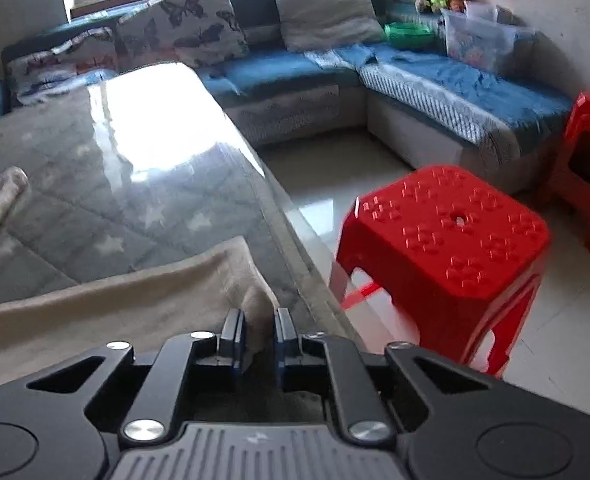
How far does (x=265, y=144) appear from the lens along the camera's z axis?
5.393 ft

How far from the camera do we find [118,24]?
159.7cm

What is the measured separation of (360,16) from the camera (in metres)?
1.915

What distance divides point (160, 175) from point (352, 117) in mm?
1538

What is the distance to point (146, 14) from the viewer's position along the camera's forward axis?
5.215 ft

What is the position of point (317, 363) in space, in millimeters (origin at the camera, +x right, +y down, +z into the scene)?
(7, 35, 105)

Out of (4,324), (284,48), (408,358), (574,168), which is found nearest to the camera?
(408,358)

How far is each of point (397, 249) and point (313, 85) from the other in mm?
1231

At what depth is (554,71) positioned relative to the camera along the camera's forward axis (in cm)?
133.8

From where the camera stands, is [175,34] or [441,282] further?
[175,34]

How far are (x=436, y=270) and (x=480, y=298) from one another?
72 mm

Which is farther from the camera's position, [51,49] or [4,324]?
[51,49]

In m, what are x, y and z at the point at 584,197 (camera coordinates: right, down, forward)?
(1.060, -0.139, 1.096)

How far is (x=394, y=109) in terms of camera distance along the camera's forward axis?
4.853 ft

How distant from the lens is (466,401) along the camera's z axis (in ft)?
0.216

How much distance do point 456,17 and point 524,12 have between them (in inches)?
14.23

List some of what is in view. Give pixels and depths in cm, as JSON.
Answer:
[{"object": "red stool", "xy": [443, 240], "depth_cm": 52.7}, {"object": "garment", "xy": [87, 317], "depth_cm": 18.3}]

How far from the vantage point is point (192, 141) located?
0.349m
